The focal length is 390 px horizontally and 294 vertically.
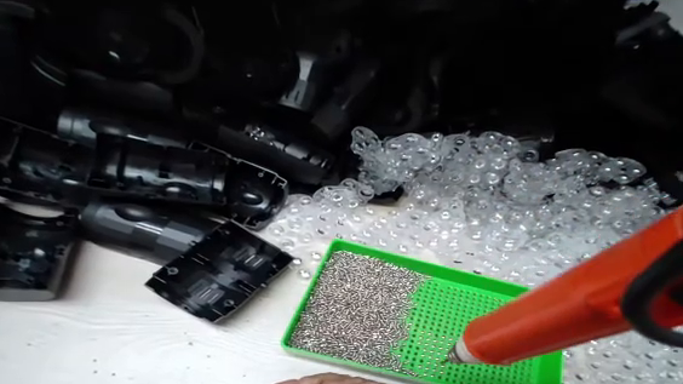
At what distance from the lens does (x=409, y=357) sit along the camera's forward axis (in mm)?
306

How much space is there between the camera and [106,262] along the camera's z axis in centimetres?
37.0

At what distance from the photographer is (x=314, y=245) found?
0.41m

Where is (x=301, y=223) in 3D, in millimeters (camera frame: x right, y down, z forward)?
(-41, 42, 409)

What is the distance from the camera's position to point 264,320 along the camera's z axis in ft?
1.11

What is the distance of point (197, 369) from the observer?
0.961 feet

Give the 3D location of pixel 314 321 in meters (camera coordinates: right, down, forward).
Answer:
(-0.026, 0.147, 0.318)

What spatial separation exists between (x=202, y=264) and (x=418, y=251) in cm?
22.1

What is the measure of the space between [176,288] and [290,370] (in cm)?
14.3

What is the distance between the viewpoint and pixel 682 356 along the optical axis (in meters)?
0.33

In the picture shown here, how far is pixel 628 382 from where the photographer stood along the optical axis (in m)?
0.31

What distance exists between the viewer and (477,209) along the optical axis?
446 millimetres

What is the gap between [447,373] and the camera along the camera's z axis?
29.7cm

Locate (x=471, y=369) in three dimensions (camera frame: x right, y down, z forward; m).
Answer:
(0.120, 0.209, 0.305)
